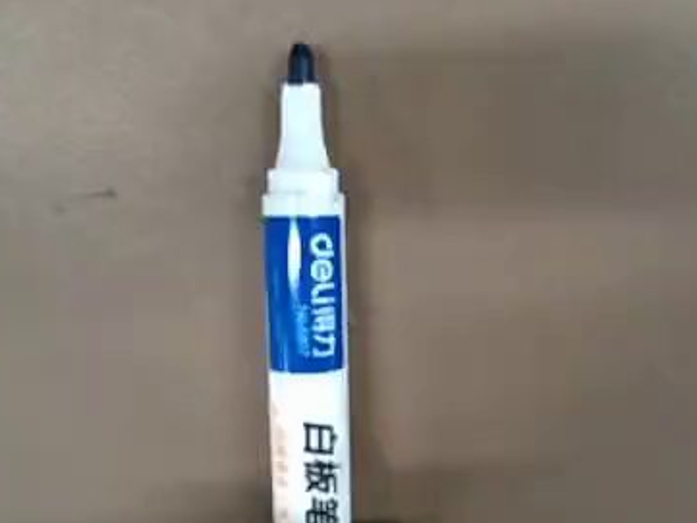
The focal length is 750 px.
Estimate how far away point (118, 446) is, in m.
0.16
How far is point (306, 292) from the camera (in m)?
0.13
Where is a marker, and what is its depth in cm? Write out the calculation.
Pixel: (306, 205)
Edge pixels: (269, 400), (348, 398)
Span in the image = √((348 - 269)² + (400 - 398)²) = 79 px
Actual span ≈ 1.4 cm
Depth = focal length · actual span / span in the image = 750 · 1.4 / 79 = 13.3 cm
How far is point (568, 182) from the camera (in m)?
0.14
